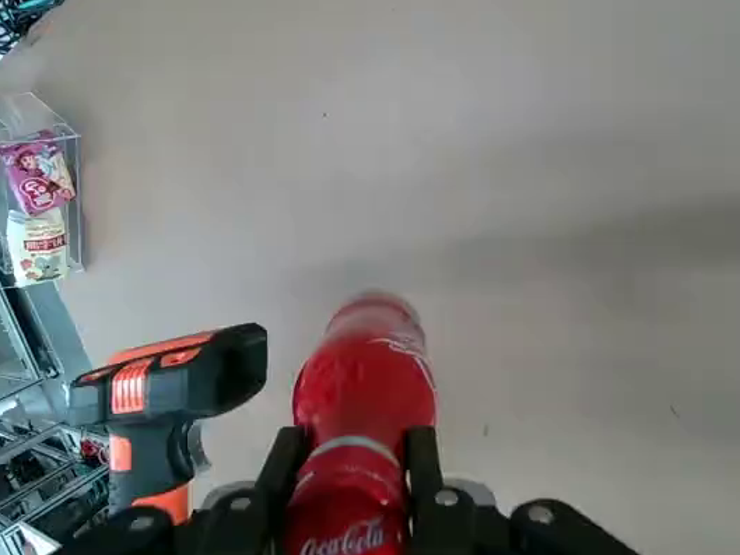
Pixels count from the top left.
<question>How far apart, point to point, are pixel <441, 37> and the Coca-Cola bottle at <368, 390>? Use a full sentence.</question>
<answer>A straight line from pixel <441, 37> to the Coca-Cola bottle at <368, 390> would be 16.1 inches long.</answer>
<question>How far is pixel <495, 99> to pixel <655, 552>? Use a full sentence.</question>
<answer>Measured point to point, pixel <495, 99> and pixel <655, 552> are 18.5 inches apart.</answer>
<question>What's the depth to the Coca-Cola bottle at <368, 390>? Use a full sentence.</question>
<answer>The camera is separated from the Coca-Cola bottle at <368, 390> by 6.5 inches.</answer>
